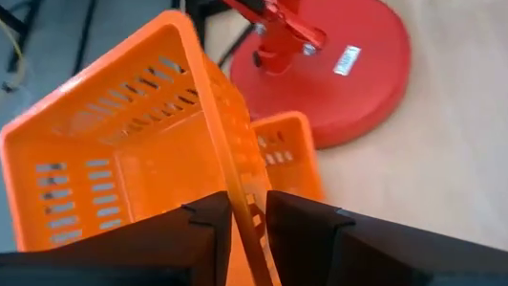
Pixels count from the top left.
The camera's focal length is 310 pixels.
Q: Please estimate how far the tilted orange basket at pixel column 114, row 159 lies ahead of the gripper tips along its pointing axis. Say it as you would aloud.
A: seven centimetres
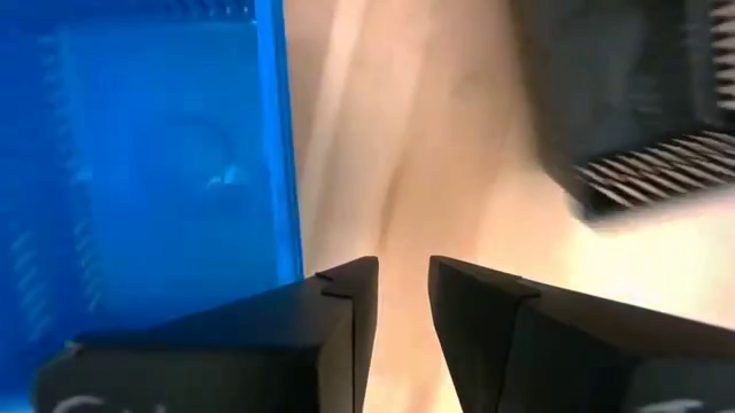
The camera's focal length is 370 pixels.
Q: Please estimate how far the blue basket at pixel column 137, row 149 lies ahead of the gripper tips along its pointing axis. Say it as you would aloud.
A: nine centimetres
